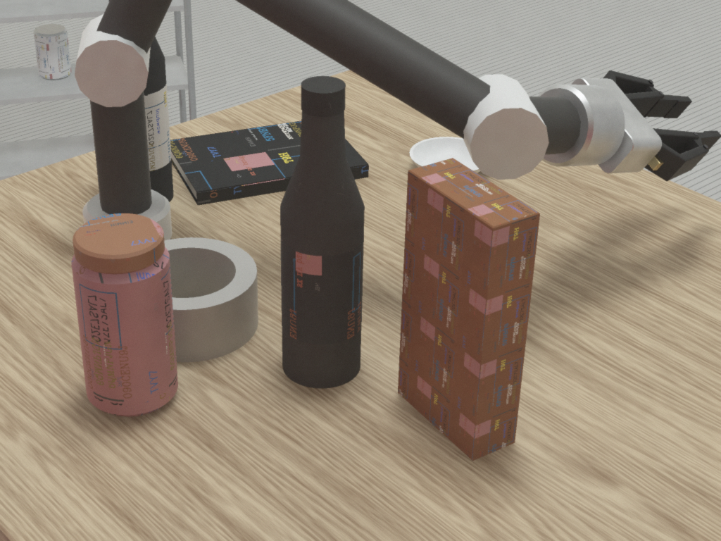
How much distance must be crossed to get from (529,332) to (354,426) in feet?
0.613

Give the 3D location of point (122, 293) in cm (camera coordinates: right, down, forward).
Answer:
(-15.9, 1.5, 82.7)

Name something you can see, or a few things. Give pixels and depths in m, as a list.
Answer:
- jar (124, 313): 0.835 m
- bottle (322, 247): 0.858 m

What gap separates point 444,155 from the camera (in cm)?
125.5

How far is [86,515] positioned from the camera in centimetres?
79.9

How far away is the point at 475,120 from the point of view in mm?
894

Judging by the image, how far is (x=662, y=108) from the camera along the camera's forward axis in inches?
43.10

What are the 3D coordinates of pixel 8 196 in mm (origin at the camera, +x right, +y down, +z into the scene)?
(-334, -71, 1170)

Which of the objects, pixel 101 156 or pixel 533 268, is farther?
pixel 101 156

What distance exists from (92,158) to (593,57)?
3.049 metres

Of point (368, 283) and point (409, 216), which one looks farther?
point (368, 283)

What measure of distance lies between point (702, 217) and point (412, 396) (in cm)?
41.4

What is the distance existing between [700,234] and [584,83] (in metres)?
0.219

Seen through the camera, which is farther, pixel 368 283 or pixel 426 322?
pixel 368 283

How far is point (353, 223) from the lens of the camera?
86.0cm

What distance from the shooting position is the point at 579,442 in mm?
874

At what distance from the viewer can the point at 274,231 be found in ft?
3.686

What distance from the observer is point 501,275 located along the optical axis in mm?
781
